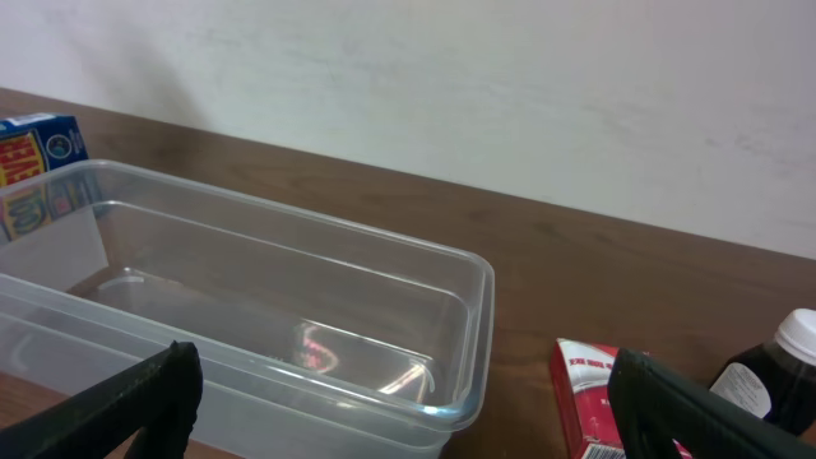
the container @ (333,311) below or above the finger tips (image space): above
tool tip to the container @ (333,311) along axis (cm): 20.9
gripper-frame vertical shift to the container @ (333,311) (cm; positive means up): -13.3
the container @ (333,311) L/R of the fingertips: left
